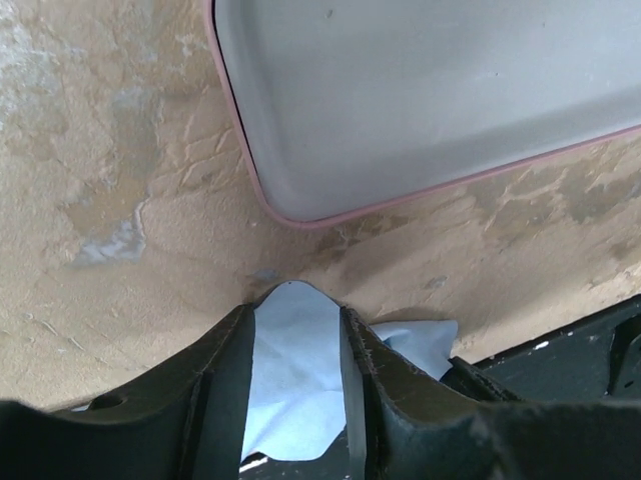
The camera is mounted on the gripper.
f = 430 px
- How far back from the lens is point (590, 334)?
- 22.5 cm.
- Range to point (115, 113)?
- 10.1 cm.
- Would point (418, 276) be more than 9.8 cm from the camera in this shot?
- Yes.
- What is the distance between point (501, 140) and point (195, 182), measured point to point?
- 9.4 cm.
- Need to know the nearer one: point (259, 133) or point (501, 140).
- Point (259, 133).
- What's the z-distance of point (195, 182) from the camera?
- 11.7 cm.
- How far is point (381, 394) from where the picture was taken?
- 7.5 cm.
- Roughly how far is point (418, 276) from point (115, 113) in the actual scene?
- 11.6 cm.
